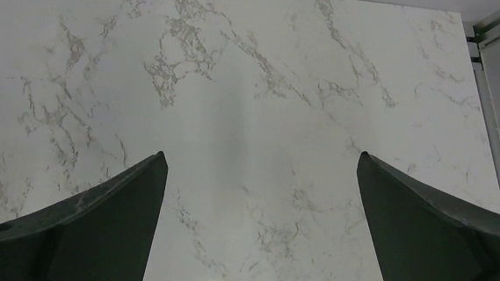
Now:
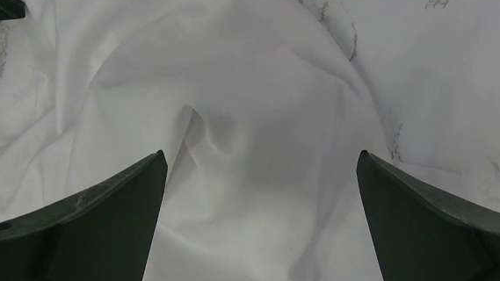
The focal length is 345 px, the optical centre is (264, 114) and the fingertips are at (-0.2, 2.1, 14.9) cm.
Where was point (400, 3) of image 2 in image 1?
[143, 111]
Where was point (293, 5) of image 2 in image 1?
[61, 138]
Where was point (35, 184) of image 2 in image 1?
out of view
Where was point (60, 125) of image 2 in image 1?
out of view
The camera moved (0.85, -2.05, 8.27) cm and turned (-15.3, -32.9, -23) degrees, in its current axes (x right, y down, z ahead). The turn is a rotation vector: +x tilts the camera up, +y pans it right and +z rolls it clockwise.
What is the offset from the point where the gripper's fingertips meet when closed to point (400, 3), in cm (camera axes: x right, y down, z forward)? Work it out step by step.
In image 1: (143, 111)
Lens distortion: small
Without the rotation = (143, 111) rotated by (15.3, 32.9, 23) degrees = (373, 9)
Shift in x = 373 − 400 = -27 px
Pixels from centre = 373 − 264 = 109 px
Depth = (focal length × move right − pixels from centre × move ahead) ÷ shift = (345 × 0.85 − 109 × 8.27) ÷ (-27) = (293.25 − 901.43) ÷ (-27) = -608.18 ÷ (-27) = 22.5 cm
Right of the camera ≈ 8.9 cm
Down from the camera ≈ -7.4 cm
Offset = (right, down, depth) − fingertips = (8.9, -7.4, 22.5) − (-0.2, 2.1, 14.9) = (9.1, -9.5, 7.6) cm
Is that point where the fingertips would close? no
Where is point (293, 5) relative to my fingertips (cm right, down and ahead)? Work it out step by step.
In image 1: (61, 138)
Lens distortion: small
Without the rotation = (61, 138) rotated by (15.3, 32.9, 23) degrees = (296, 12)
Shift in y = 12 − 5 = 7 px, too small to triangulate
Depth by eye ≈ 22.5 cm
Right of the camera = (x − centre x) × depth ÷ focal length = (293 − 264) × 22.5 ÷ 345 = 1.9 cm
Down from the camera = (y − centre y) × depth ÷ focal length = (5 − 114) × 22.5 ÷ 345 = -7.1 cm
Offset = (right, down, depth) − fingertips = (1.9, -7.1, 22.5) − (-0.2, 2.1, 14.9) = (2.1, -9.2, 7.6) cm
Is that point where the fingertips would close? no
